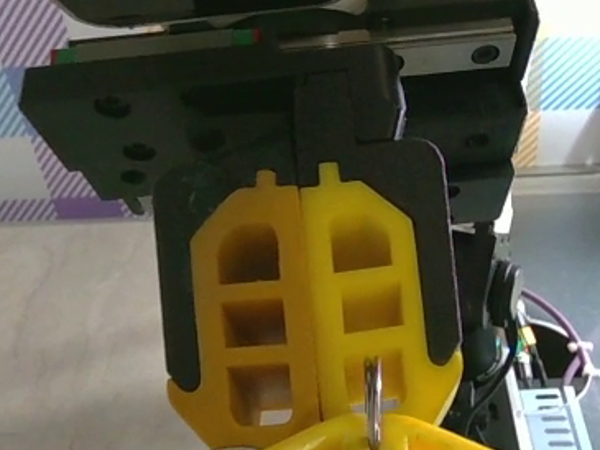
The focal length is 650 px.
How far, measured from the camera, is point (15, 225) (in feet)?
2.593

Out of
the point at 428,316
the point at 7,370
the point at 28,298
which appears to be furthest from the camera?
the point at 28,298

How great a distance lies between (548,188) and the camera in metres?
0.723

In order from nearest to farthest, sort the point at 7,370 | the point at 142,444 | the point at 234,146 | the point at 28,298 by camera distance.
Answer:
the point at 234,146, the point at 142,444, the point at 7,370, the point at 28,298

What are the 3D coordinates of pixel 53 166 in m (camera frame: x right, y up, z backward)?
(-0.305, 0.074, -0.839)

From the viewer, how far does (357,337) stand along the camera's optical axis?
109mm

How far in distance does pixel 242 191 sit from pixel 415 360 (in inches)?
1.66

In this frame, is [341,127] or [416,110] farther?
[416,110]

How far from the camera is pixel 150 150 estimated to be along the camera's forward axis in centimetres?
13.7

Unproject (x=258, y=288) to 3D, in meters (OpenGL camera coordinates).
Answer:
(-0.007, -0.011, -0.112)

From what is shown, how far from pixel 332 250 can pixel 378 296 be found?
12 millimetres

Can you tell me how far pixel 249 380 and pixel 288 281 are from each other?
0.061ft

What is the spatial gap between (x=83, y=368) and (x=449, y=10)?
0.525 meters

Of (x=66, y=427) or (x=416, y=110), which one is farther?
(x=66, y=427)

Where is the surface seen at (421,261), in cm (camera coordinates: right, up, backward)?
(2.1, -0.6, -11.1)

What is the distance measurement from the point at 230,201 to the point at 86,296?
0.585 metres

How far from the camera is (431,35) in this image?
0.130 metres

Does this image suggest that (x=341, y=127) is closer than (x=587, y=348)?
Yes

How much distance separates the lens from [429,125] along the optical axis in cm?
14.3

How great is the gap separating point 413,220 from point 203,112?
0.046 m

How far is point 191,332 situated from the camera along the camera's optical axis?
11.3cm

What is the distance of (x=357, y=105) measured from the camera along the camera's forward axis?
117mm

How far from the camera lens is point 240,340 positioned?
0.390 ft
